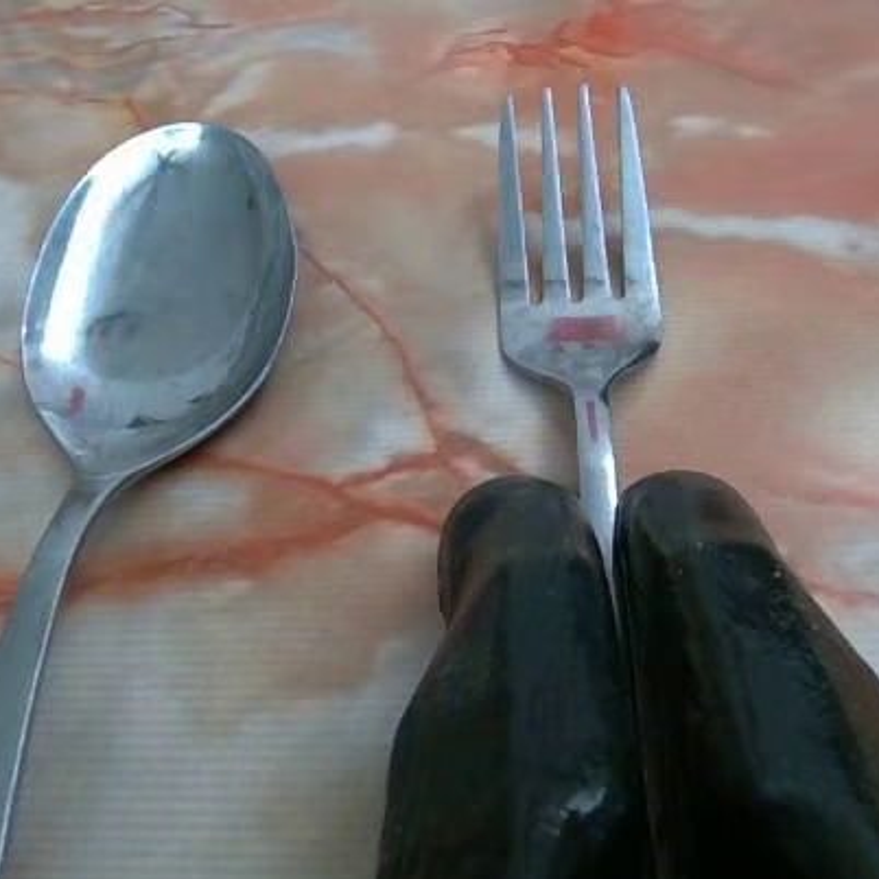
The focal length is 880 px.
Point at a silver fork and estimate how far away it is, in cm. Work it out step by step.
Pixel: (576, 344)
Edge pixels: (499, 325), (661, 325)
Size in pixels = 661 - 499 = 162 px
Actual size ~ 2.3 cm
Depth = focal length * actual size / size in pixels = 880 * 2.3 / 162 = 12.5 cm
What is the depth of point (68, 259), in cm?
14.0
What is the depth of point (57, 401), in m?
0.127
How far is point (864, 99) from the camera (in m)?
0.158
